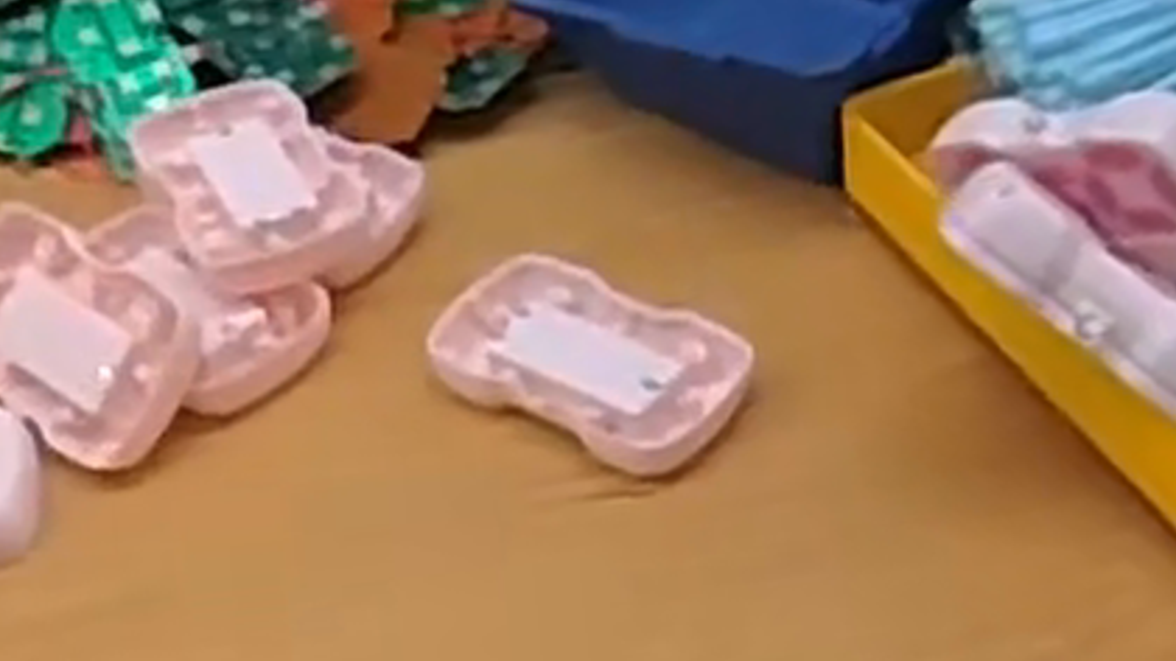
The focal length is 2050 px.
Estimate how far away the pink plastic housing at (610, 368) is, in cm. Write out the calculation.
Opposite edges: (447, 306), (730, 426)
Actual span ≈ 8.9 cm
Apparent span = sqrt((730 - 447)^2 + (426 - 306)^2) = 307 px
Depth = focal length * actual span / apparent span = 2050 * 8.9 / 307 = 59.4 cm
